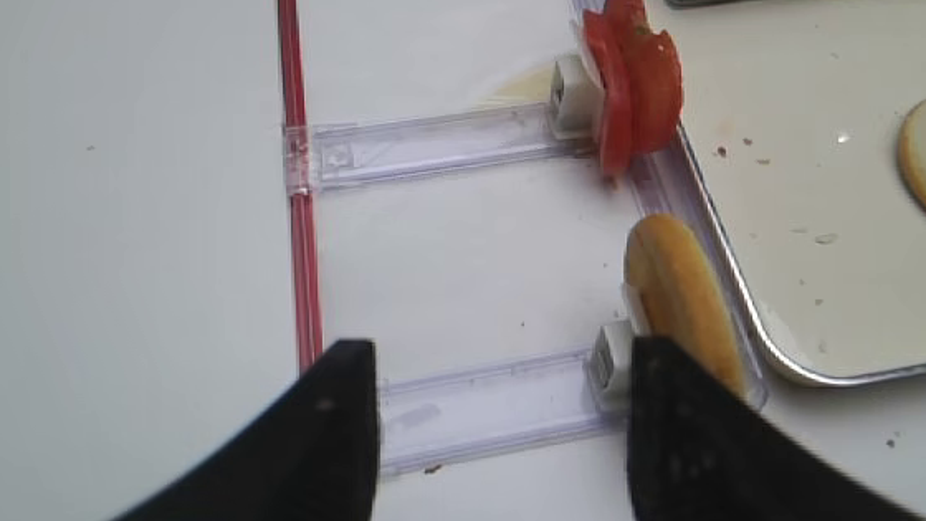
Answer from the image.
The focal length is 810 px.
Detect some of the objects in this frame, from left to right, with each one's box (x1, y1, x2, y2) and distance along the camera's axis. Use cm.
1. white plastic block: [551, 55, 604, 139], 38.5 cm
2. red tomato slice: [584, 10, 633, 179], 35.8 cm
3. red tomato slice: [623, 31, 683, 154], 36.1 cm
4. round beige patty: [625, 215, 746, 397], 26.8 cm

